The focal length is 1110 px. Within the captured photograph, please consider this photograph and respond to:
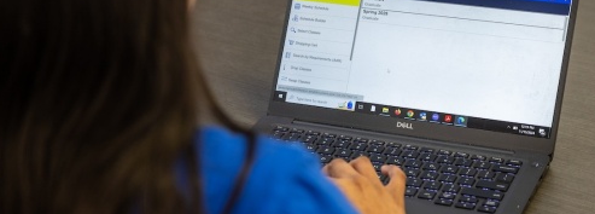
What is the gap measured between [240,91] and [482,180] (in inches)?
17.5

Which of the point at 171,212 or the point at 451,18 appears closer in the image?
the point at 171,212

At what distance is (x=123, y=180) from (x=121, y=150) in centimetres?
2

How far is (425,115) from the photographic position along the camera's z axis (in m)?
1.43

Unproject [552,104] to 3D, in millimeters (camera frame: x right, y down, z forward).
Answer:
(318, -3, 1380)

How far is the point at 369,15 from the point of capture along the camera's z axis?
146 centimetres

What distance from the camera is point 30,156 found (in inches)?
27.8

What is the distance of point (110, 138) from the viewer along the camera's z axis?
2.29 ft

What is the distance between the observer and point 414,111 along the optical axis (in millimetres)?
1435

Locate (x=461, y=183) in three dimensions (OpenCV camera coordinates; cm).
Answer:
(19, 9, 130)

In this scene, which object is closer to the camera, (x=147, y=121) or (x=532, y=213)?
(x=147, y=121)

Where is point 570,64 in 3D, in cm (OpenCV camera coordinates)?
(42, -7, 172)

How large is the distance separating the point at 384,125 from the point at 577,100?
337mm

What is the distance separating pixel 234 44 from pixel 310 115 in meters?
0.33

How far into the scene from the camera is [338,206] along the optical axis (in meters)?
0.75

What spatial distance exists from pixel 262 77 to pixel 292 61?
0.18 m

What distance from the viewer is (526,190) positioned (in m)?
1.29

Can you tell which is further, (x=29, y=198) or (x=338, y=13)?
(x=338, y=13)

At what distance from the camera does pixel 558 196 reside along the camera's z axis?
4.35 feet

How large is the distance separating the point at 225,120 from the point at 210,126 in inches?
0.8

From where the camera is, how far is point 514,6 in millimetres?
1421
